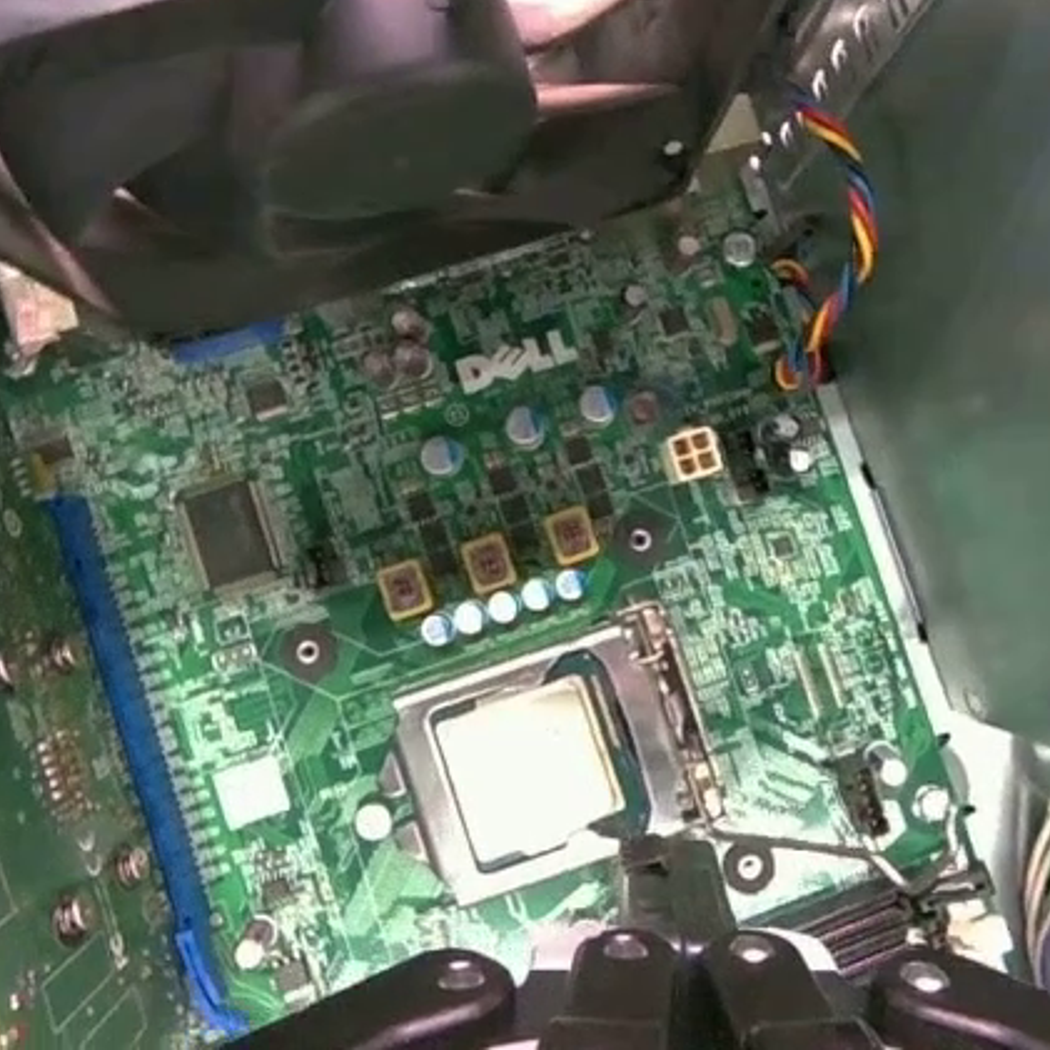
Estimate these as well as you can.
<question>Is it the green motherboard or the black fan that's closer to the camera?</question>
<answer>the black fan</answer>
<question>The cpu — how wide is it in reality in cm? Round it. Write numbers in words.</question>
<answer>three centimetres</answer>
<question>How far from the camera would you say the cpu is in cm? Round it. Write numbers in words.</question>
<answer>twenty-one centimetres</answer>
